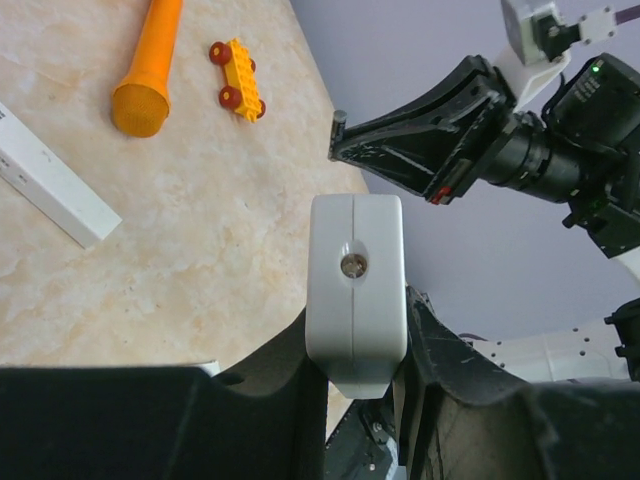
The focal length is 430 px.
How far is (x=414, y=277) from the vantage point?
0.946m

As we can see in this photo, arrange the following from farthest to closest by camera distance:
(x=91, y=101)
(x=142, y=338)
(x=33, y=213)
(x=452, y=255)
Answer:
(x=452, y=255) → (x=91, y=101) → (x=142, y=338) → (x=33, y=213)

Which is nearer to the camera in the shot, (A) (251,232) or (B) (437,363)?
(B) (437,363)

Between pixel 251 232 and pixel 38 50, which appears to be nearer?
pixel 38 50

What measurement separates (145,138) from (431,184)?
0.292m

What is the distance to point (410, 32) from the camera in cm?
80.9

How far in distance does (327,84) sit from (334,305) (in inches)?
35.07

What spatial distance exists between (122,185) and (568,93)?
1.275ft

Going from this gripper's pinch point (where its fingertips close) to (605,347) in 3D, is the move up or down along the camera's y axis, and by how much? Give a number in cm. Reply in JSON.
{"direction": "down", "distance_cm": 11.2}

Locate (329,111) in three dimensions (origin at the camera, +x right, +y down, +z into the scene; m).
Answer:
(0.020, -0.248, 0.837)

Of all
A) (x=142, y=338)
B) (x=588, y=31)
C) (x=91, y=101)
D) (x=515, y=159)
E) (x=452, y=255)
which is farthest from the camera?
(x=452, y=255)

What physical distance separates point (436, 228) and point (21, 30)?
2.360 ft

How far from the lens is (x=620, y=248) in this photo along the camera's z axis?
1.188 feet

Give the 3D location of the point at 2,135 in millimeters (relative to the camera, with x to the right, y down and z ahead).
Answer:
(-217, -72, 320)

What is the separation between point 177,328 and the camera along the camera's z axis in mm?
413

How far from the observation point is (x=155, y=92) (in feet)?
1.362

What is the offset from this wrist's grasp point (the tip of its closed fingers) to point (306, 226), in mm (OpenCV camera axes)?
(-35, -39, 496)

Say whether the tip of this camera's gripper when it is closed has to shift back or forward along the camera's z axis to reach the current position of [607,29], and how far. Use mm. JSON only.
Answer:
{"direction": "forward", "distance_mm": 96}

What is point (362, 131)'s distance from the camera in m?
0.326

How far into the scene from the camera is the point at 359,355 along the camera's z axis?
0.288ft

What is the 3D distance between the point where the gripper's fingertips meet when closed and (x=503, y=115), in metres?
0.203

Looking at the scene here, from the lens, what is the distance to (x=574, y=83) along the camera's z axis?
1.019 ft

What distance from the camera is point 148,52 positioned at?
1.457 feet

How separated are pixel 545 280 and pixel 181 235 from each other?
2.280 ft

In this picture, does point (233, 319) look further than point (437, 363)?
Yes

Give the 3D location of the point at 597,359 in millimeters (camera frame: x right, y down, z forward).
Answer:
(336, 145, 487)

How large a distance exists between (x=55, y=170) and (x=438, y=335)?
0.339 m
